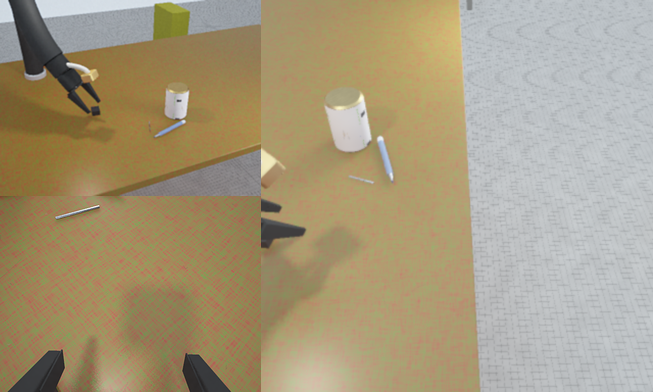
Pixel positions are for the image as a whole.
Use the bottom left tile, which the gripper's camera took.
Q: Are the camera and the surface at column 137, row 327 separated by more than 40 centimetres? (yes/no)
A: No.
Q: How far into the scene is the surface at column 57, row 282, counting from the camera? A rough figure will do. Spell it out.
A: Nineteen centimetres.
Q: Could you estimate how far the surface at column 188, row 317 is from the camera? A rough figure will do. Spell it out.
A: Eighteen centimetres.
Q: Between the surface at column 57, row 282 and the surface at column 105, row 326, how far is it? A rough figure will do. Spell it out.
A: Seven centimetres.
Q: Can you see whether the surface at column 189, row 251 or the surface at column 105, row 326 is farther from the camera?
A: The surface at column 189, row 251.
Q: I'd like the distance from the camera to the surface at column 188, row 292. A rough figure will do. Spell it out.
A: Nineteen centimetres.
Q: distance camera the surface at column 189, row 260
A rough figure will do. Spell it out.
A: Twenty centimetres.
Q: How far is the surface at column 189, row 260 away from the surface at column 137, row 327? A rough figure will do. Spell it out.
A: Nine centimetres.
